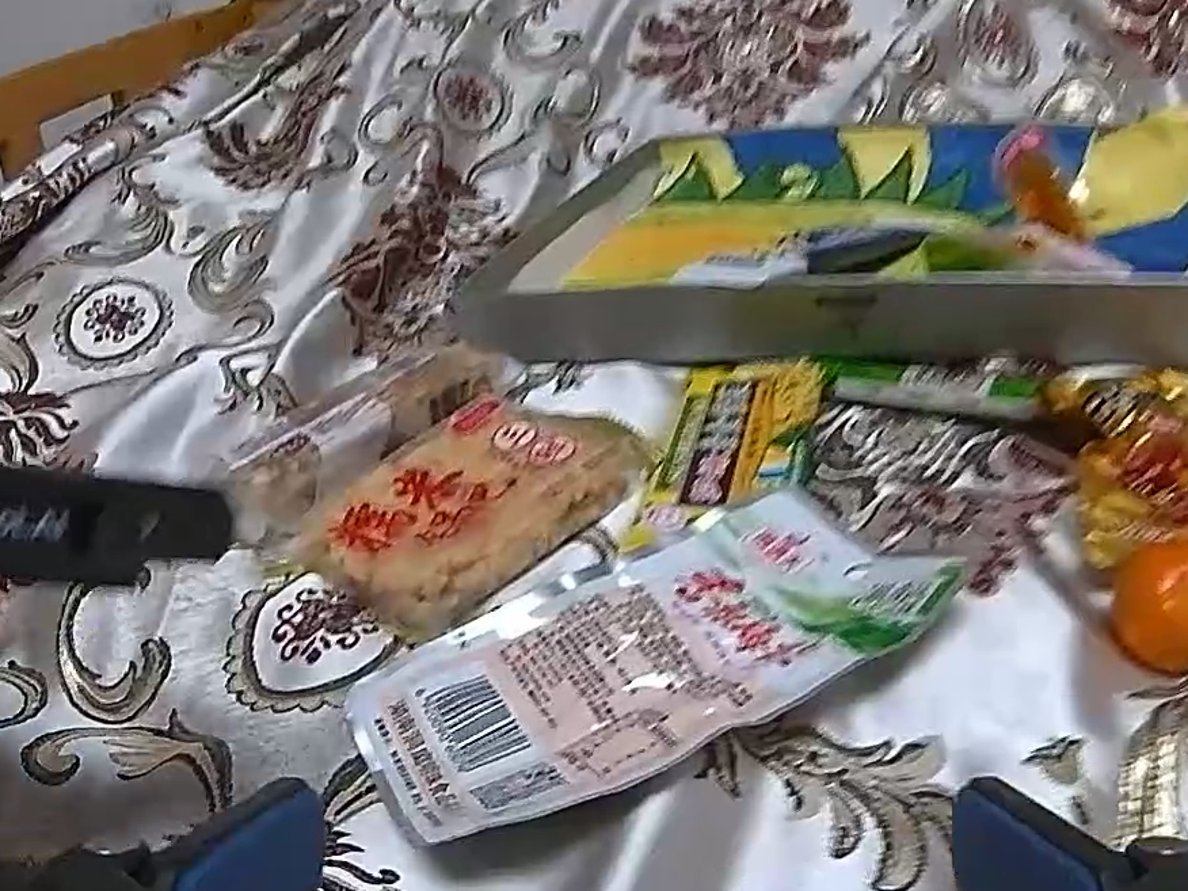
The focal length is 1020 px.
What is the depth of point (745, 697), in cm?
24.4
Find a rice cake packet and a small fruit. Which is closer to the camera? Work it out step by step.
Rice cake packet: at (570, 696), depth: about 26.7 cm
Small fruit: at (1172, 604), depth: about 23.1 cm
Compare the depths: 23.1 < 26.7
Answer: small fruit
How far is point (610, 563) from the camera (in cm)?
30.6
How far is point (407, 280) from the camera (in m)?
0.54
